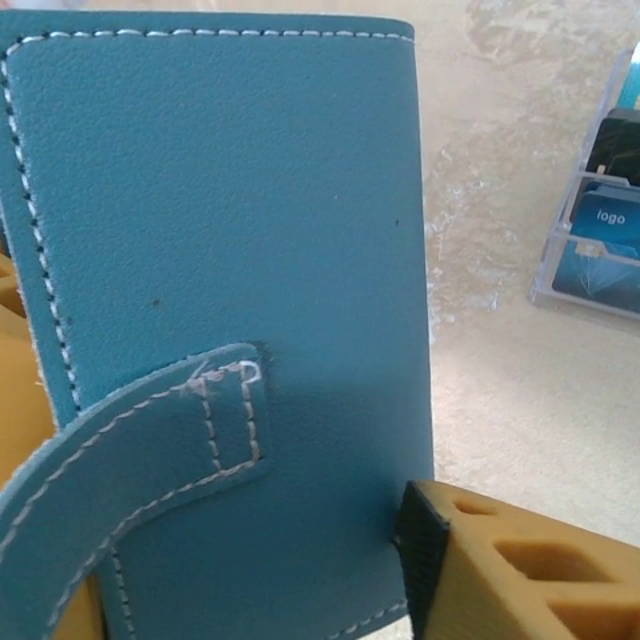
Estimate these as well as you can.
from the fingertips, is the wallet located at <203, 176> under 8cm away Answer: yes
